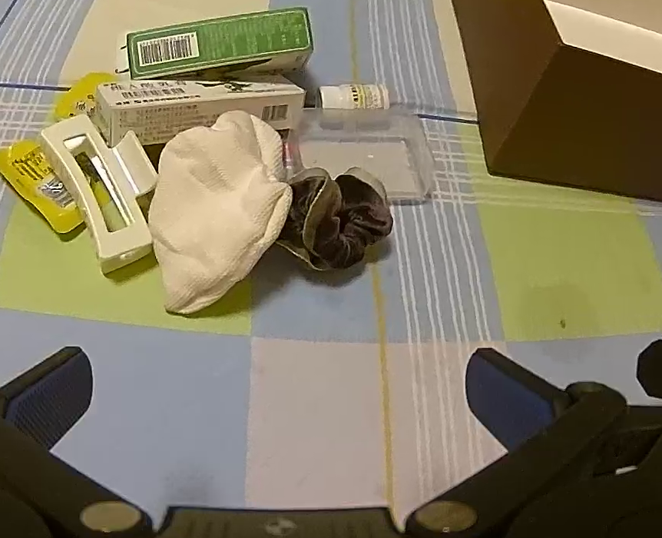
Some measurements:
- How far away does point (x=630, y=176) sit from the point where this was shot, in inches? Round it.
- 15in.
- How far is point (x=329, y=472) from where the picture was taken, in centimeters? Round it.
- 27cm.
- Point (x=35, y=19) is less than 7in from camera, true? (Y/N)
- N.
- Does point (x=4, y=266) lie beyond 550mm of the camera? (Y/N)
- N.
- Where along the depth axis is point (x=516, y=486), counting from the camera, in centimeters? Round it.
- 7cm.
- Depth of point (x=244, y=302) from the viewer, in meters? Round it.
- 0.31m.
